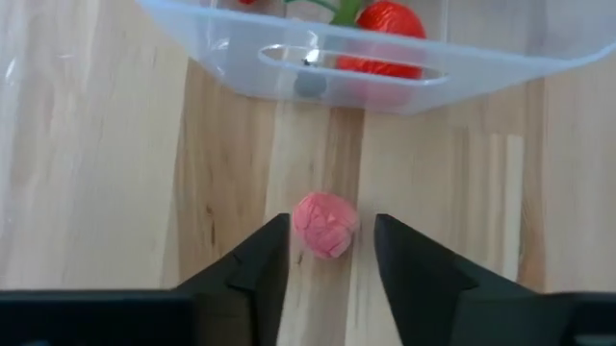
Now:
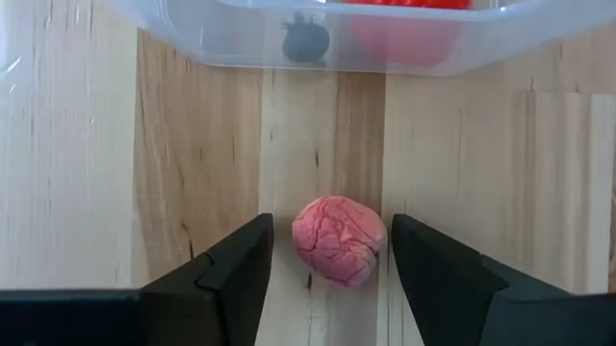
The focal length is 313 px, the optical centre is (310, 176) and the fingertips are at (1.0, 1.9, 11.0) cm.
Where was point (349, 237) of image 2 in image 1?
[333, 220]
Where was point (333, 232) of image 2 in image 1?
[321, 216]
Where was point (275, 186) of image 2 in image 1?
[280, 185]
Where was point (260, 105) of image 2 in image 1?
[273, 125]
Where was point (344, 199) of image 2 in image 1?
[330, 194]
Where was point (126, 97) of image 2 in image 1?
[174, 112]
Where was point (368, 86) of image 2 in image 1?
[351, 117]
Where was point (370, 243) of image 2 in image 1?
[347, 225]
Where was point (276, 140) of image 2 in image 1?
[283, 152]
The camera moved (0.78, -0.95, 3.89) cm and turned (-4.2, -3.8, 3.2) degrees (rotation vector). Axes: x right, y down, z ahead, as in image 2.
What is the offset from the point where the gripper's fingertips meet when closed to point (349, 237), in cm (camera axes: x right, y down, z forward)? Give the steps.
Match in image 1: (333, 220)
Lens distortion: small
With the camera's turn undone = (333, 220) rotated by (4.2, 3.8, -3.2) degrees = (356, 195)
Shift in y = 195 - 237 = -42 px
Pixels from centre = 195 - 176 = 19 px
Depth = (focal length · move down - pixels from centre · move ahead) / shift = (313 · (-0.95) - 19 · 3.89) / (-42) = (-297.35 - 73.91) / (-42) = -371.26 / (-42) = 8.8 cm
Right of the camera = (x - centre x) · depth / focal length = (349 - 310) · 8.8 / 313 = 1.1 cm
Down from the camera = (y - centre y) · depth / focal length = (237 - 176) · 8.8 / 313 = 1.7 cm
From the fingertips = (right, down, depth) - fingertips = (1.1, 1.7, 8.8) - (1.0, 1.9, 11.0) = (0.1, -0.2, -2.2) cm
Between the fingers? yes
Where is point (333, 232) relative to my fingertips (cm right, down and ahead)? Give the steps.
Match in image 1: (321, 216)
Lens distortion: small
With the camera's turn undone = (321, 216) rotated by (4.2, 3.8, -3.2) degrees = (343, 192)
Shift in y = 192 - 232 = -40 px
Pixels from centre = 192 - 176 = 16 px
Depth = (focal length · move down - pixels from centre · move ahead) / shift = (313 · (-0.95) - 16 · 3.89) / (-40) = (-297.35 - 62.24) / (-40) = -359.59 / (-40) = 9.0 cm
Right of the camera = (x - centre x) · depth / focal length = (333 - 310) · 9.0 / 313 = 0.7 cm
Down from the camera = (y - centre y) · depth / focal length = (232 - 176) · 9.0 / 313 = 1.6 cm
From the fingertips = (right, down, depth) - fingertips = (0.7, 1.6, 9.0) - (1.0, 1.9, 11.0) = (-0.3, -0.3, -2.0) cm
Between the fingers? yes
